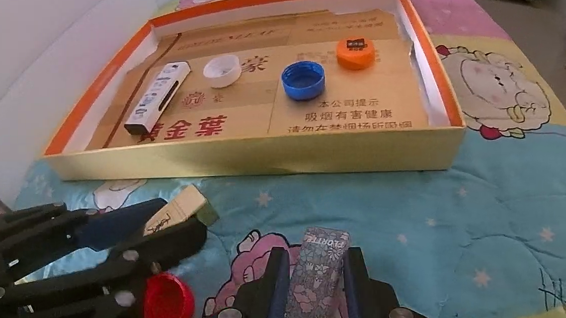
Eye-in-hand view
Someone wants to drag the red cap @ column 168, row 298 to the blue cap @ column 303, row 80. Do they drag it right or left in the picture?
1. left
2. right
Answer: 2
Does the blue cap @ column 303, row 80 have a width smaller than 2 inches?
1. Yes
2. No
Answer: 1
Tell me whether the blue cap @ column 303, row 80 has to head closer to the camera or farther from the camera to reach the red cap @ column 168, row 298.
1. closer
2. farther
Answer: 1
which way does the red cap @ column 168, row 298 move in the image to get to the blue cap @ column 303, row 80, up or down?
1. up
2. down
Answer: 1
